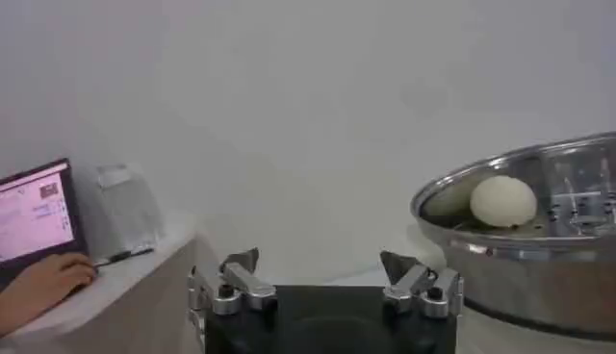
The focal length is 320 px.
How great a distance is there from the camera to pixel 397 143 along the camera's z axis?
658mm

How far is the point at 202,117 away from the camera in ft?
2.324

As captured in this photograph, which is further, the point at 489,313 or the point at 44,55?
the point at 44,55

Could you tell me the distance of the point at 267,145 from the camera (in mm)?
702

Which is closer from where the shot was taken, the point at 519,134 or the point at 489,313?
the point at 489,313

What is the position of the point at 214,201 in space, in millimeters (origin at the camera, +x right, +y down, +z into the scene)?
(-217, 57, 749)

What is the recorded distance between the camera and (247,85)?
678 millimetres

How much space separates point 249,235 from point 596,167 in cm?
63.2

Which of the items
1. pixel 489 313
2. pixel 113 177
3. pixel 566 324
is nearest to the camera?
pixel 566 324

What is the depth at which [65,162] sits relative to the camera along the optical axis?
0.734 meters

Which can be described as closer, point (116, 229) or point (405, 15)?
point (405, 15)

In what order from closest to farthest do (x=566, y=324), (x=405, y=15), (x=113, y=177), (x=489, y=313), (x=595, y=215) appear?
(x=566, y=324), (x=489, y=313), (x=595, y=215), (x=405, y=15), (x=113, y=177)

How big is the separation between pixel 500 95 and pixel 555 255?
1.628 ft

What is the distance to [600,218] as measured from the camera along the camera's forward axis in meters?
0.347

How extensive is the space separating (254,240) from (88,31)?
0.602 metres

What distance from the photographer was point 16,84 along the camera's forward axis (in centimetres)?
75.0

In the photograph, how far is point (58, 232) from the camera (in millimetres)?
725

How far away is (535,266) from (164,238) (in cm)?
74.7

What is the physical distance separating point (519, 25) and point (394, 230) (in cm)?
45.7

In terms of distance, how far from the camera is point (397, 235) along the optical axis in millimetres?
704

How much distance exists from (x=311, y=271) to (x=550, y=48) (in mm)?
655

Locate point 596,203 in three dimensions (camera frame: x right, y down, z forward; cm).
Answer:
(34.8, 3.1, 37.8)

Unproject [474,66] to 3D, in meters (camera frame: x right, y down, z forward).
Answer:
(0.321, -0.210, 0.599)
